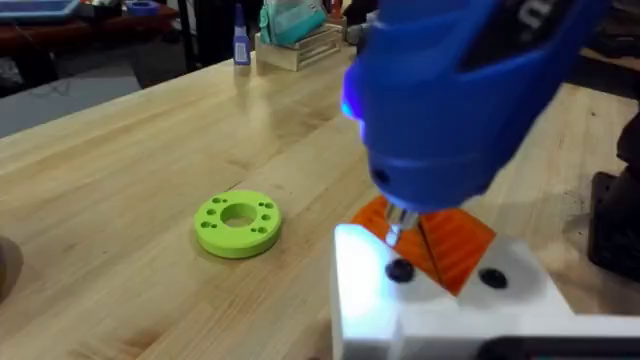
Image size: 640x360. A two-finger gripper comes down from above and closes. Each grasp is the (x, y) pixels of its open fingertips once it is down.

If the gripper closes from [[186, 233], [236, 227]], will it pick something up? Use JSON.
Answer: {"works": true}

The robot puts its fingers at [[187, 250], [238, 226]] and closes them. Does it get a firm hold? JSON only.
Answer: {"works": true}

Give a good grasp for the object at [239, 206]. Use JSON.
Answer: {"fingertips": [[240, 223], [282, 254]]}

